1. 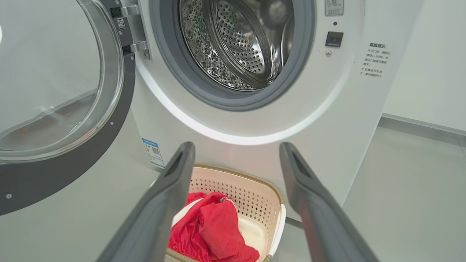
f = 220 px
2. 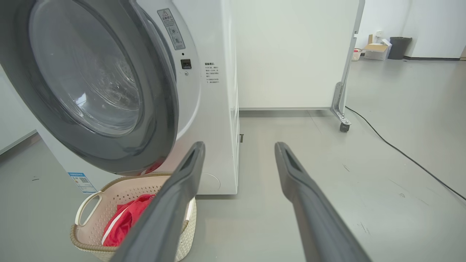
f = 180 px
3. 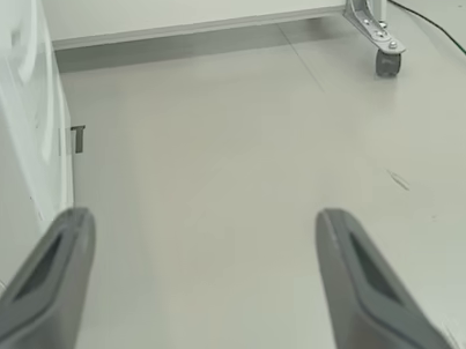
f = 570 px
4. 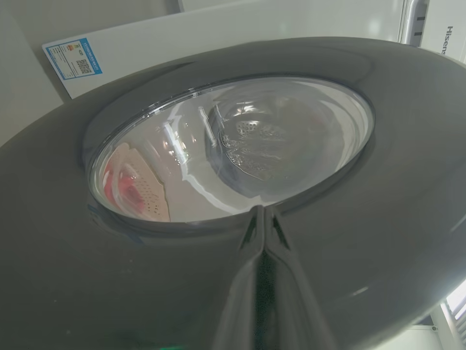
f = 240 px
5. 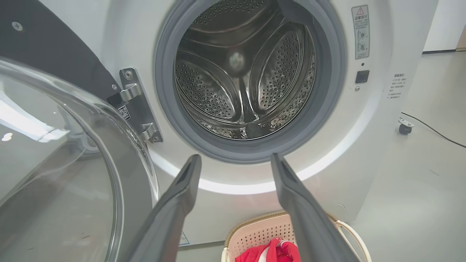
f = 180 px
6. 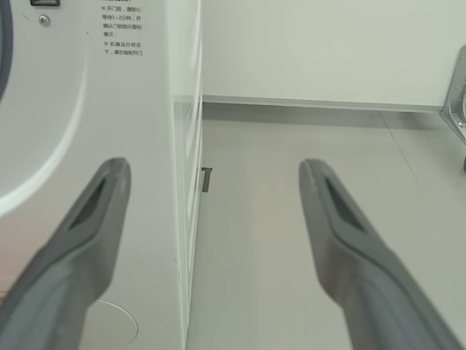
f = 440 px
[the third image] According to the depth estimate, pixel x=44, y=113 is 23in from the camera.
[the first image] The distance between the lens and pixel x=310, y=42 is 13in.
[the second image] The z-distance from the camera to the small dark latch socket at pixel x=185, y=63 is 15in.
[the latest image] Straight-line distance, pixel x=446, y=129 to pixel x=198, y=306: 31in.
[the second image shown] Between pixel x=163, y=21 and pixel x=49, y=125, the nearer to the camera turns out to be pixel x=163, y=21.
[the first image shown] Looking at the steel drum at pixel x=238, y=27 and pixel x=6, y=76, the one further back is the steel drum at pixel x=238, y=27.
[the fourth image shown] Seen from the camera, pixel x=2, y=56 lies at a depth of 18in.
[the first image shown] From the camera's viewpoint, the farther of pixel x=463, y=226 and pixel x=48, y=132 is pixel x=463, y=226.
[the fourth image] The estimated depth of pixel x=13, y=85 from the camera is 19in.
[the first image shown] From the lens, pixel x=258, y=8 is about 25in away.
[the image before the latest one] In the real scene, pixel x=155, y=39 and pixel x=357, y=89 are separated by 13in, point to point.
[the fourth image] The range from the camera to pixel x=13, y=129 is 19in.
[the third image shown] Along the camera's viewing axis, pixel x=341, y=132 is 35in out.
